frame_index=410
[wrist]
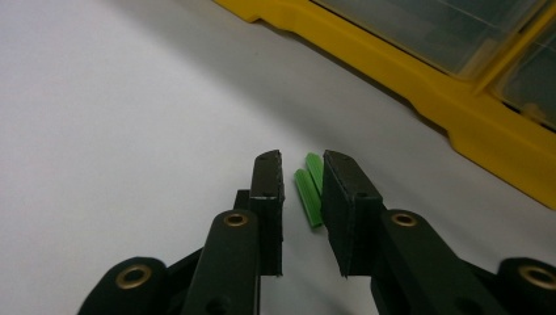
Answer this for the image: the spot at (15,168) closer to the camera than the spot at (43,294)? no
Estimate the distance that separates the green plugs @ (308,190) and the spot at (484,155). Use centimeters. 9.0
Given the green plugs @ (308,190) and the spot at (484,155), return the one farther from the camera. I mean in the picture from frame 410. spot at (484,155)
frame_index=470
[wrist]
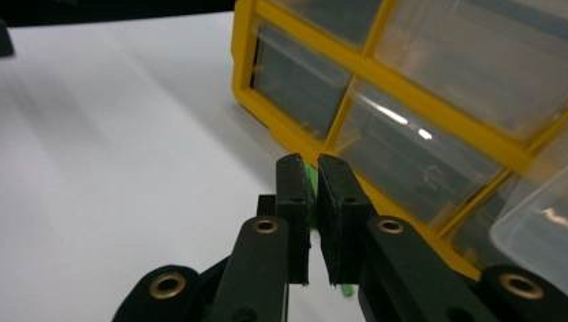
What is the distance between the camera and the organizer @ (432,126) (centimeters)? 20.0
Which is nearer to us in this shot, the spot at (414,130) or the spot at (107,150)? spot at (414,130)
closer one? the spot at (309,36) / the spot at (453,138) spot at (453,138)
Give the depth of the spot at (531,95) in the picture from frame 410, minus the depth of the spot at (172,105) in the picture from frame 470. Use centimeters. -20.8
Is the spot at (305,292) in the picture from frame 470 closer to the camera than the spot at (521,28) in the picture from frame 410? no
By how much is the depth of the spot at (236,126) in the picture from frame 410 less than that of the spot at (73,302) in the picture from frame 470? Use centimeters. 3.8
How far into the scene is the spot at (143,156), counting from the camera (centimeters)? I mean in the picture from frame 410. 12.0
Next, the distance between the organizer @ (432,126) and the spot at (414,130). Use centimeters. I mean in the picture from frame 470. 1.2
